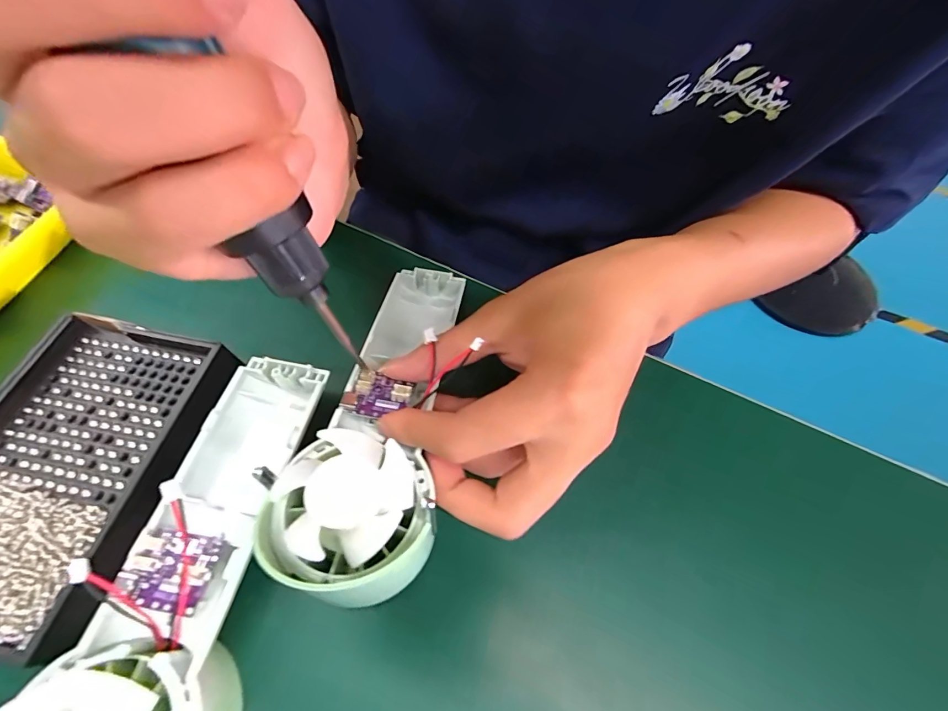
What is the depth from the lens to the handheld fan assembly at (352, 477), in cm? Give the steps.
Edges: (460, 276), (315, 598)
Real span parallel to the image plane ≈ 16.7 cm
Apparent span = √((460 − 315)² + (598 − 276)²) = 353 px
Focal length ≈ 400 px
Depth = focal length × real span ÷ apparent span = 400 × 16.7 ÷ 353 = 18.9 cm
